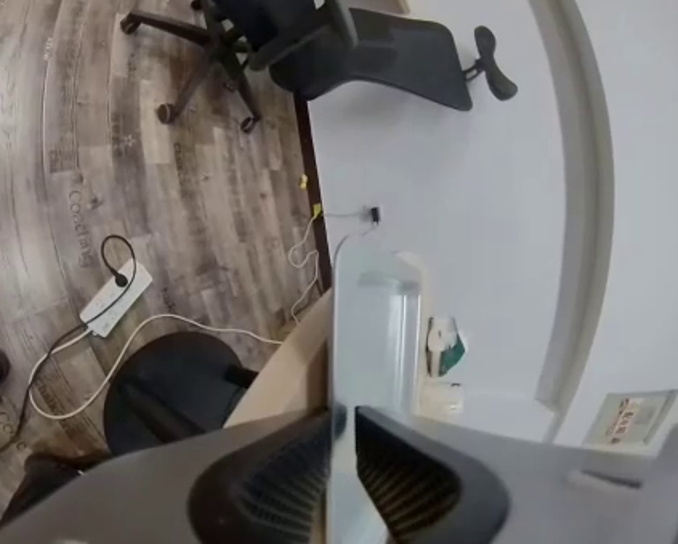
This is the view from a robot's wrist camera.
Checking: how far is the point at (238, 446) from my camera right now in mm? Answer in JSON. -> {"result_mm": 66}
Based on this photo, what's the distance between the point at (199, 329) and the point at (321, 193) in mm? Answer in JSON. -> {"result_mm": 919}
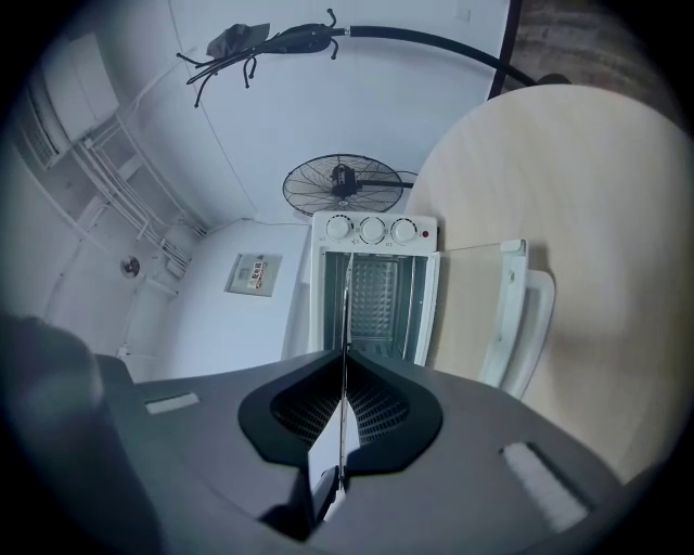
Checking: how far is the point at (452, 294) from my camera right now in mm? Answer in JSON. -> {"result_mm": 267}
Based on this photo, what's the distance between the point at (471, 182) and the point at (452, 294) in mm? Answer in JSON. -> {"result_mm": 192}
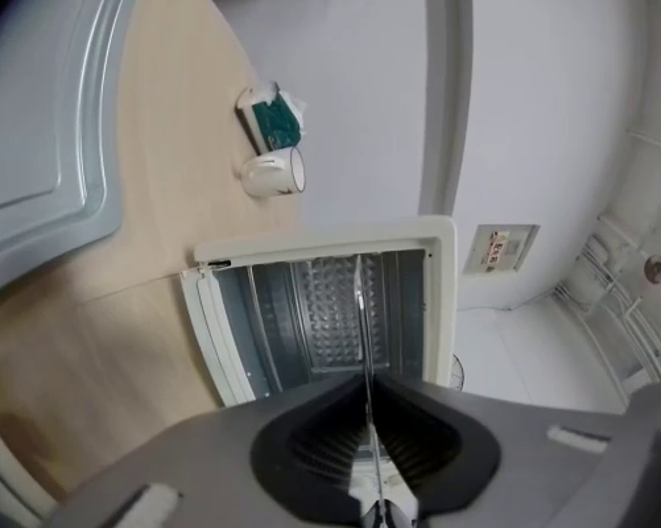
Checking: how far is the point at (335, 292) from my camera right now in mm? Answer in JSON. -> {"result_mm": 417}
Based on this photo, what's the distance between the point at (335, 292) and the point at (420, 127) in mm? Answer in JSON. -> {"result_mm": 954}
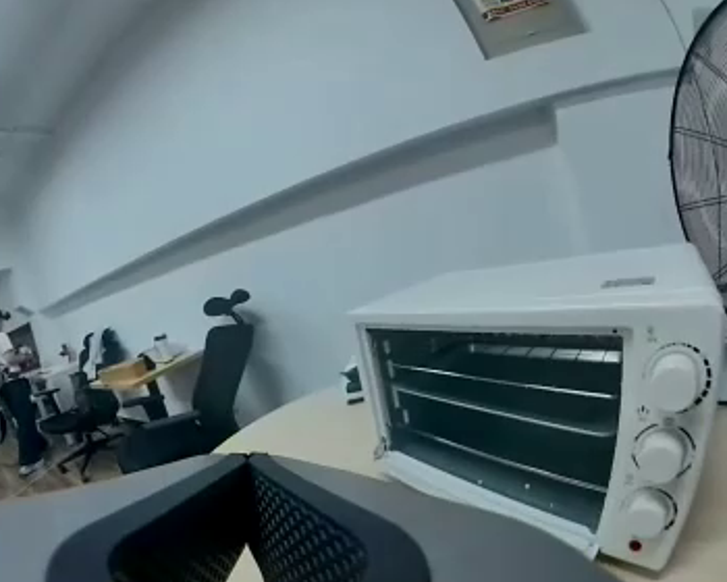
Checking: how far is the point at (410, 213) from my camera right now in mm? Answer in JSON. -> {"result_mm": 1358}
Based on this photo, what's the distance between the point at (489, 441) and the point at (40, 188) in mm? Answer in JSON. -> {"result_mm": 3789}
